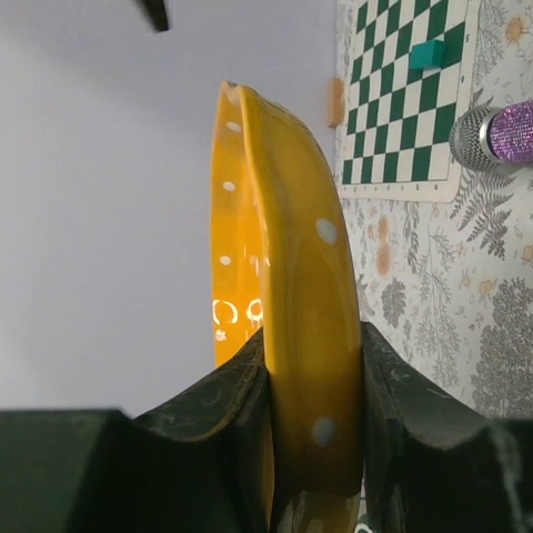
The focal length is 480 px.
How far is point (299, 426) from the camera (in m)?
0.10
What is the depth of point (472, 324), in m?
0.42
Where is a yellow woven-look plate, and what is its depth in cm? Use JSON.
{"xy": [282, 261], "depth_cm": 10.4}
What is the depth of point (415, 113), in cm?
52.6
